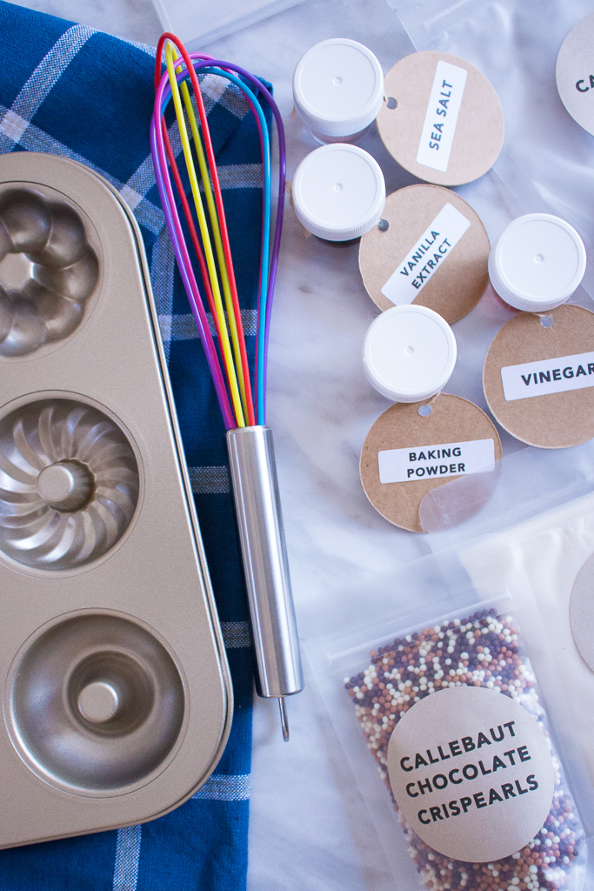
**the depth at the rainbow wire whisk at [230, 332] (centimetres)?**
32 centimetres.

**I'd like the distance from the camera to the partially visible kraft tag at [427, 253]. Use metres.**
0.33 metres.

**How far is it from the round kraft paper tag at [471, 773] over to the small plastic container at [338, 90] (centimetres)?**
26 centimetres.

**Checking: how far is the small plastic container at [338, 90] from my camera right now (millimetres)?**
316 millimetres.

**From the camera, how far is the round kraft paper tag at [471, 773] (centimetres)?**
29 centimetres.

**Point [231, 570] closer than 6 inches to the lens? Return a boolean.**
False

